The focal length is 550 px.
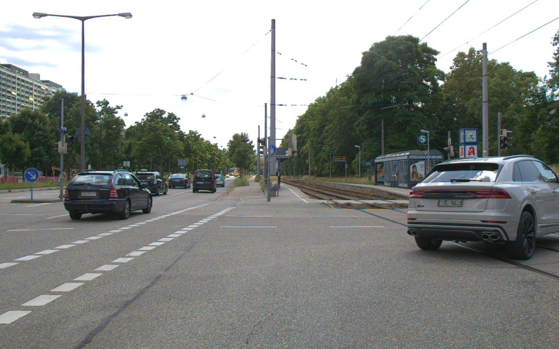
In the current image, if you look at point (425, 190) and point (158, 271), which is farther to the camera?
point (425, 190)

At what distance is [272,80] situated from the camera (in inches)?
1378

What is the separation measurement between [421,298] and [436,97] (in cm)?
7171

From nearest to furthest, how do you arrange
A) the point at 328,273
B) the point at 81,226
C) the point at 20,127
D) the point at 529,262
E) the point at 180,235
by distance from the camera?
1. the point at 328,273
2. the point at 529,262
3. the point at 180,235
4. the point at 81,226
5. the point at 20,127

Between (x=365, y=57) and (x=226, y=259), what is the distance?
221 ft

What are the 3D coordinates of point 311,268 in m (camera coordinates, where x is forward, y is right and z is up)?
(8.40, 0.50, -1.36)

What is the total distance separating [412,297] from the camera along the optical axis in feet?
20.8

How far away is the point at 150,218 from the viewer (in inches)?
674

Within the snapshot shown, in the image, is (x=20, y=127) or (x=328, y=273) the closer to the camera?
(x=328, y=273)

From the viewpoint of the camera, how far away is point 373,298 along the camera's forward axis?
256 inches

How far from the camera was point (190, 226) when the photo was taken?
1479 cm

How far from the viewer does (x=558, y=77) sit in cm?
7380

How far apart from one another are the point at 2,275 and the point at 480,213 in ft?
23.5

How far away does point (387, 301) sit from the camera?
6.28 metres

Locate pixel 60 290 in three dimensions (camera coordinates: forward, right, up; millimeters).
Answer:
(6885, -2711, -1369)

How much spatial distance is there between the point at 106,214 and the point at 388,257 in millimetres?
9838

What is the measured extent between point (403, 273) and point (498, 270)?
1386 mm

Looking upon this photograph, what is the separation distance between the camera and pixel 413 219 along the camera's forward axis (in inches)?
364

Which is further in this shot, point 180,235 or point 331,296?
point 180,235

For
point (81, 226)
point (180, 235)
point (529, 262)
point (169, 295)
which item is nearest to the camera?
point (169, 295)

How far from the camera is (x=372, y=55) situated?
240 ft

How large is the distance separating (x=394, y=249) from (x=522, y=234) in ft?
7.86

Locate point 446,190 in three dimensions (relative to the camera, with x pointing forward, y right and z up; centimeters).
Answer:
(901, 274, -25)
